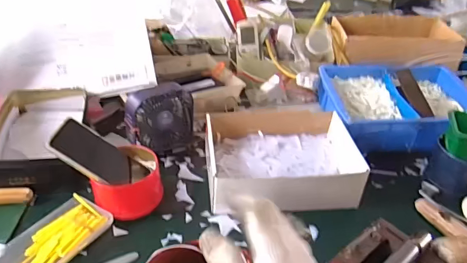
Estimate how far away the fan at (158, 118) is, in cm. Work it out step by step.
Edges: (164, 82), (164, 155)
Physical size ≈ 13.0 cm
Size in the image = 155 - 82 = 73 px
Focal length ≈ 400 px
Distance = focal length · physical size / size in the image = 400 · 13.0 / 73 = 71.2 cm
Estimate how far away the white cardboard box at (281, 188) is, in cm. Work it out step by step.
Edges: (206, 171), (368, 164)
Physical size ≈ 27.5 cm
Size in the image = √((368 - 206)² + (171 - 164)²) = 162 px
Distance = focal length · physical size / size in the image = 400 · 27.5 / 162 = 67.9 cm
